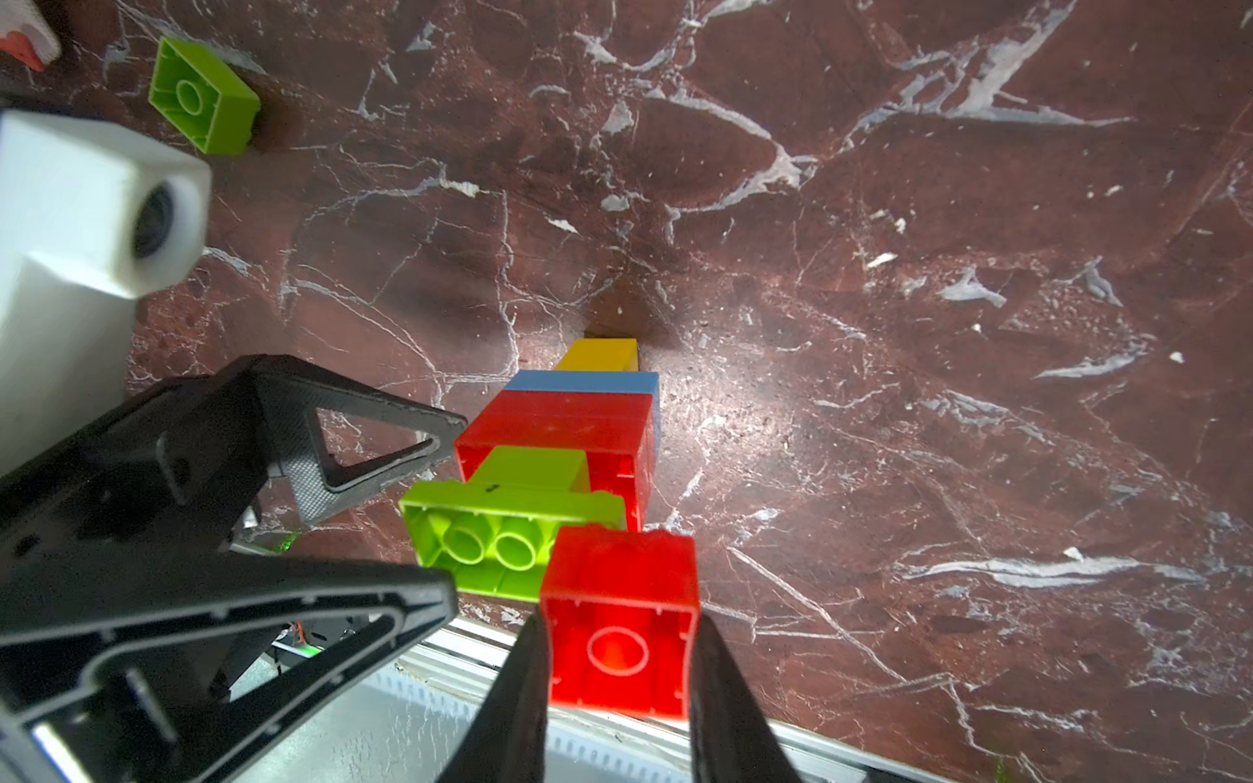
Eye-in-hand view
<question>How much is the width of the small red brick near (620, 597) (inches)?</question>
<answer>1.3 inches.</answer>
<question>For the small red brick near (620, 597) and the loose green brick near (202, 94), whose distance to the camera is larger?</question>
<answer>The loose green brick.</answer>
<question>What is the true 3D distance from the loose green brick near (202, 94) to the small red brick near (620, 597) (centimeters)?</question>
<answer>28.0 centimeters.</answer>
